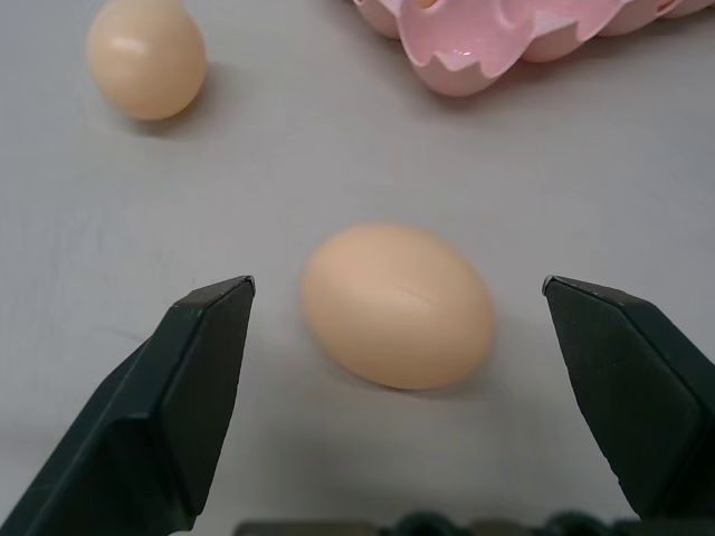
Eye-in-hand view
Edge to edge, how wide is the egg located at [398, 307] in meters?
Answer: 0.050 m
